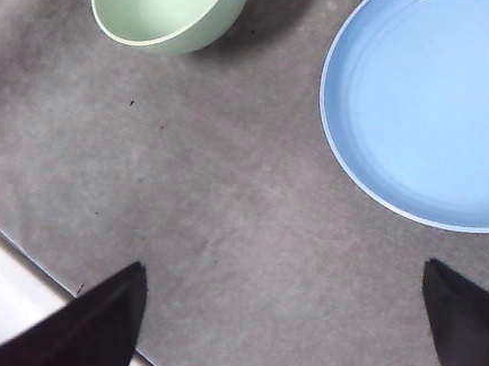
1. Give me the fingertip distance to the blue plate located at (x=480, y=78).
approx. 10.8 inches
